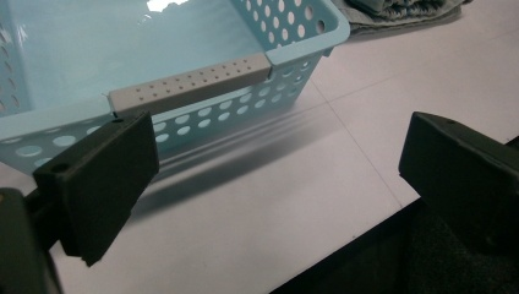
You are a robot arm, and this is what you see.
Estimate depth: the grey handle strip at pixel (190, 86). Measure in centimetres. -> Somewhere near 12.5 cm.
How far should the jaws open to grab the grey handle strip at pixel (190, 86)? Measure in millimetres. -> About 14 mm across.
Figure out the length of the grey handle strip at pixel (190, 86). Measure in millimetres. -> That's around 79 mm.
